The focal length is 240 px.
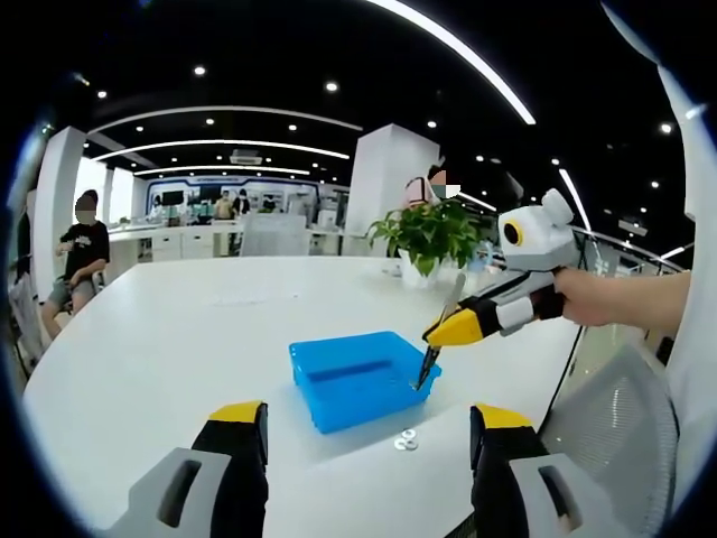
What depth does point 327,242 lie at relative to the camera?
12.243 feet

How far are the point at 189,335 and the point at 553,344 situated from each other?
2.845 ft

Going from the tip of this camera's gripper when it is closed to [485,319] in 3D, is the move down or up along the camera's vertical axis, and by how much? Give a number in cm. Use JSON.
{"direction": "up", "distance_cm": 3.4}

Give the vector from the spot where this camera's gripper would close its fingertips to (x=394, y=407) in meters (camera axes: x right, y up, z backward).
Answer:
(0.026, -0.083, -0.150)

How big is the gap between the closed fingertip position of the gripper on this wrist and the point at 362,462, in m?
0.139

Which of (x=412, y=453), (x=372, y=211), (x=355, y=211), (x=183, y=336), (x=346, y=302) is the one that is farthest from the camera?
(x=355, y=211)

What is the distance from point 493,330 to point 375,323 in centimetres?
35.4

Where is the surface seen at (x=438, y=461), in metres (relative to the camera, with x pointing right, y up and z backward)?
(0.073, -0.182, -0.199)

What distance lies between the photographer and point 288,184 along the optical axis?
14.578 feet

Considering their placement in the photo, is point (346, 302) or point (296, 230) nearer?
point (346, 302)

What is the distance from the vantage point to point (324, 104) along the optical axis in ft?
8.143

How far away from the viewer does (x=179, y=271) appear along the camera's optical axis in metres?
0.663

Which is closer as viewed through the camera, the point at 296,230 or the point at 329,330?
the point at 329,330

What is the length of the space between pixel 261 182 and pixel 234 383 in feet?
16.817

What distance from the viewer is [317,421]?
0.711 feet

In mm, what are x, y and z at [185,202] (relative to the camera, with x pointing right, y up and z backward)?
(-3937, 1901, -3598)

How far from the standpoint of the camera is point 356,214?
3.395 m

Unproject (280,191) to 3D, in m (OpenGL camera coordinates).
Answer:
(-1.913, 2.134, -4.427)

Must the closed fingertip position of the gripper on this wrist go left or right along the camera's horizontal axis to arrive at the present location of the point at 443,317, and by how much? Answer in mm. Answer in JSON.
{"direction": "right", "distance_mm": 64}

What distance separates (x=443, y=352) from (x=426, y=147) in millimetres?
3450

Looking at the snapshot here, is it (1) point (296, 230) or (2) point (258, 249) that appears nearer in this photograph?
(2) point (258, 249)

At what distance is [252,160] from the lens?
400.0 centimetres

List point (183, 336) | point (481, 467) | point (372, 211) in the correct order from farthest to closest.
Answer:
point (372, 211) → point (183, 336) → point (481, 467)

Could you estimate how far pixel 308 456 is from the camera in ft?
0.625

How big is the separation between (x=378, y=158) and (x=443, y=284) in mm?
2706

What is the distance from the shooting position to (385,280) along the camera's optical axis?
0.889 metres

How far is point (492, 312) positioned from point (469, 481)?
17.8 centimetres
